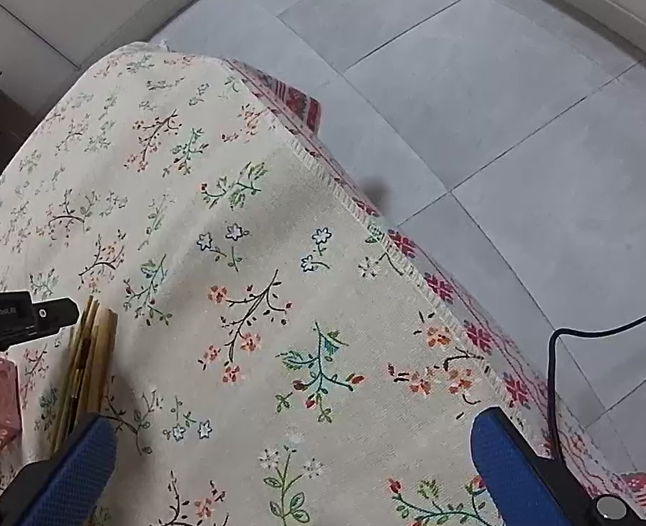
[request] How far back is pixel (539, 29) relative to pixel (384, 280), as seen by the camera, in inches?
[reply] Roughly 13.8 in.
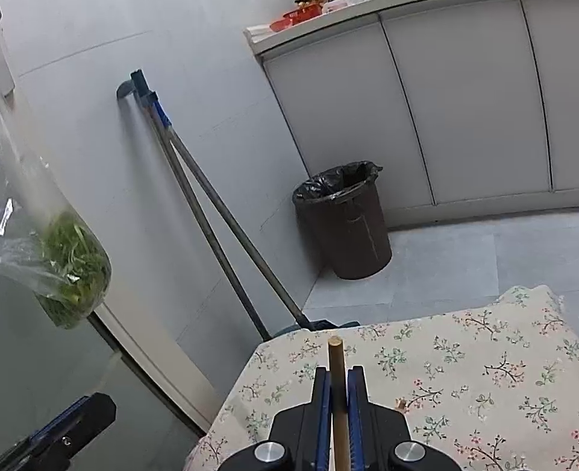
[request] How far back is pixel (499, 45) relative to pixel (530, 318), as seen by the camera, in inches?
[reply] Roughly 15.6 in.
